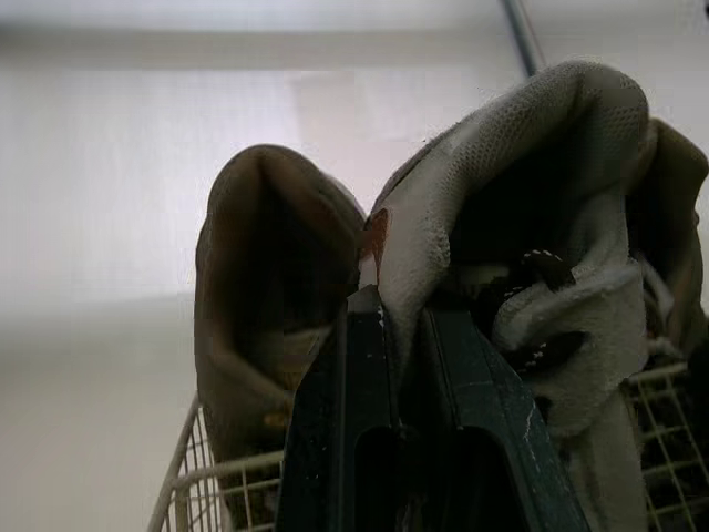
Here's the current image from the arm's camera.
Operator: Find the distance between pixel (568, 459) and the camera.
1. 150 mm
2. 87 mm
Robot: 2
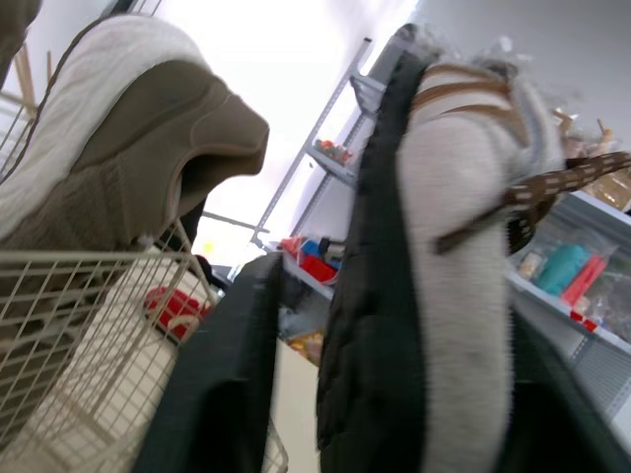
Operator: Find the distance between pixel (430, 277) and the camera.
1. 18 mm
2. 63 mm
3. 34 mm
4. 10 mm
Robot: 2
